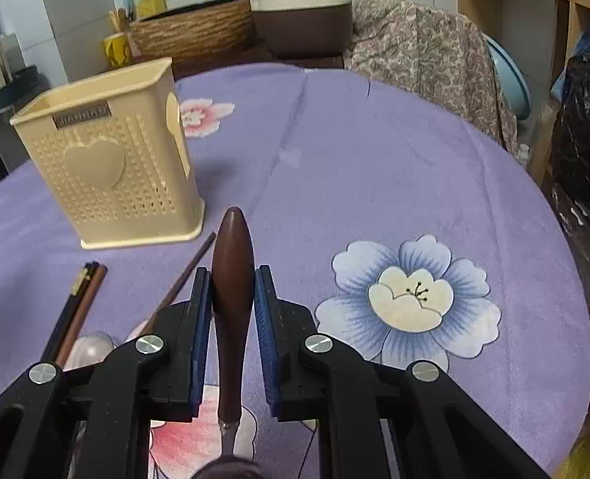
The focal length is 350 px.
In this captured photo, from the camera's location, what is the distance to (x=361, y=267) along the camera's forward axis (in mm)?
282

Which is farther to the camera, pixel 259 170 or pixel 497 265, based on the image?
pixel 259 170

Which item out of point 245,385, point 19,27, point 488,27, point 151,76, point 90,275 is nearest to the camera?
point 245,385

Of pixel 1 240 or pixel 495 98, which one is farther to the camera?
pixel 495 98

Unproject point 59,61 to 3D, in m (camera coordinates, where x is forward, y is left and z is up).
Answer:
(0.764, 0.683, 0.516)

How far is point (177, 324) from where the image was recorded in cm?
8.6

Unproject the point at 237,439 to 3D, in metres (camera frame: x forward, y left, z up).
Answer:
(0.190, 0.029, -0.125)

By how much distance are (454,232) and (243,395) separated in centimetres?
21.9

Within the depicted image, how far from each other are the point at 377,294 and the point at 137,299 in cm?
19.4

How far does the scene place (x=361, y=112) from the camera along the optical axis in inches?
18.43

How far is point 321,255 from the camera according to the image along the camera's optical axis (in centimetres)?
29.6

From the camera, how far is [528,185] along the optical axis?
32.4 centimetres

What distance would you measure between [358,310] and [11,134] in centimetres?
106.8

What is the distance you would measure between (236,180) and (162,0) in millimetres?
1037

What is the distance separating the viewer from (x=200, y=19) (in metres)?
0.69

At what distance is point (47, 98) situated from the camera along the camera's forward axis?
0.830 ft

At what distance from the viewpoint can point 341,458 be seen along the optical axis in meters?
0.05

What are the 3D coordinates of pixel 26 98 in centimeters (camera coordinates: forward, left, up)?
(77.3, 80.8, 41.3)

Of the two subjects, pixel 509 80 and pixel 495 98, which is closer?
pixel 495 98

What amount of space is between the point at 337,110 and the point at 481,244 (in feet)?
0.96

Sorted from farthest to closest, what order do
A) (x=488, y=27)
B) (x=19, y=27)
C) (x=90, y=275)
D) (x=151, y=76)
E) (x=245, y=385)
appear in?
(x=488, y=27) > (x=19, y=27) > (x=90, y=275) > (x=151, y=76) > (x=245, y=385)

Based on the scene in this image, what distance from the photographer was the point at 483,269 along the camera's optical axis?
0.26 meters

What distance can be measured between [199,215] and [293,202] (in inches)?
3.66
